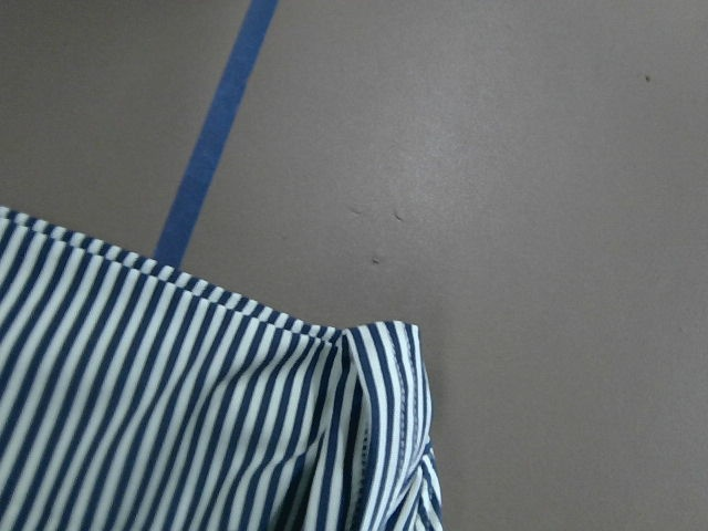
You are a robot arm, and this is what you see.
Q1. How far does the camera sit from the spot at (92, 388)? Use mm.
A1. 160 mm.

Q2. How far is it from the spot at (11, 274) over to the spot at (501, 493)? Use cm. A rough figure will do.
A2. 19 cm.

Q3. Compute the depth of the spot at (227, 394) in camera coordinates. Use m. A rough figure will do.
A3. 0.17 m.

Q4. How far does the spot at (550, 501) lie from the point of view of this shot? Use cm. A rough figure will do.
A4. 20 cm.

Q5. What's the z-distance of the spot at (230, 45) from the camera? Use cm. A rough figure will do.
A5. 20 cm.

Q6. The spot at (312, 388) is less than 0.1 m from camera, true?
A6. No.

